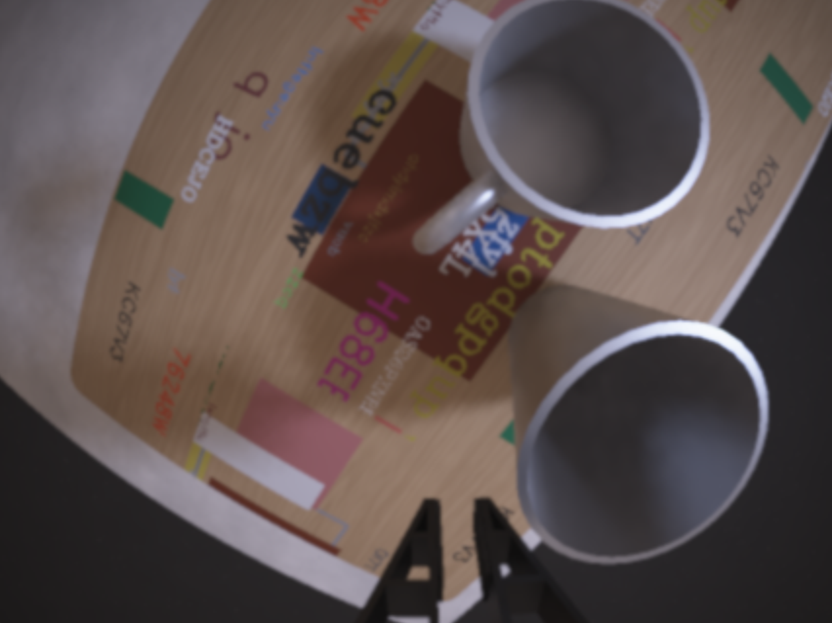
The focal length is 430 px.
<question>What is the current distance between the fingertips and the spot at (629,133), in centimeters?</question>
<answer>17 cm</answer>
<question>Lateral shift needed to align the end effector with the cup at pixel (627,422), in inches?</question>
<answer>right: 3 in</answer>
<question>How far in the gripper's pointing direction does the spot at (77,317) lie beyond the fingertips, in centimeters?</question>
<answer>11 cm</answer>
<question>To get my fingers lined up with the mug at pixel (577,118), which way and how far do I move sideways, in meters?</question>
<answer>right: 0.06 m</answer>
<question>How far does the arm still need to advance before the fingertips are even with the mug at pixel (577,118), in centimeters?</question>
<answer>8 cm</answer>
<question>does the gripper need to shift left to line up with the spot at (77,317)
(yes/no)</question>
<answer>yes</answer>
